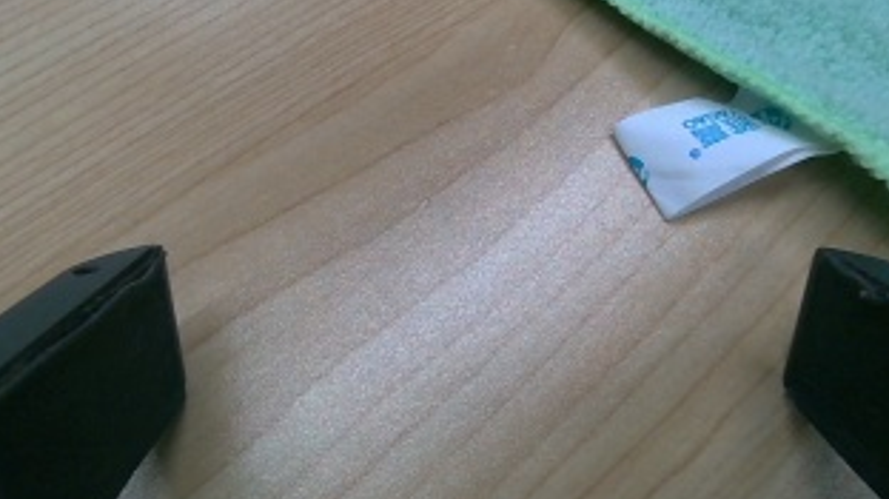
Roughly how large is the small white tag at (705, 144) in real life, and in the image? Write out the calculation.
Real size ~ 3.1 cm
Edge pixels: (637, 173), (785, 112)
Apparent size = sqrt((785 - 637)**2 + (173 - 112)**2) = 160 px
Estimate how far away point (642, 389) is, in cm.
9.6
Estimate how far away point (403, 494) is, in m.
0.090
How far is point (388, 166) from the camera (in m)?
0.111
